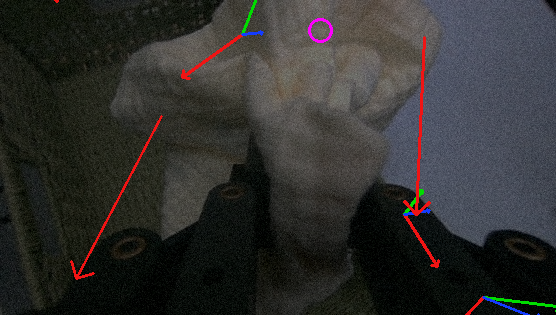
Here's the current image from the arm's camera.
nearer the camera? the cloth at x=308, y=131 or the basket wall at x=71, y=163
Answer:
The cloth.
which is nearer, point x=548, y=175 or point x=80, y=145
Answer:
Point x=80, y=145.
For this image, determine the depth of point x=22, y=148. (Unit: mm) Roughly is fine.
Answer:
228 mm.
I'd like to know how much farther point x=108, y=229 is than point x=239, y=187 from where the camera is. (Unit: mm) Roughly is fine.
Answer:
218 mm.
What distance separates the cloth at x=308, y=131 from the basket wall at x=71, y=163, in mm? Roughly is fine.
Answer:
324 mm.
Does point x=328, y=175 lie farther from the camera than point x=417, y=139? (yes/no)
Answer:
No.
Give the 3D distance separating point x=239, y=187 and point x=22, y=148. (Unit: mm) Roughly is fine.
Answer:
245 mm.
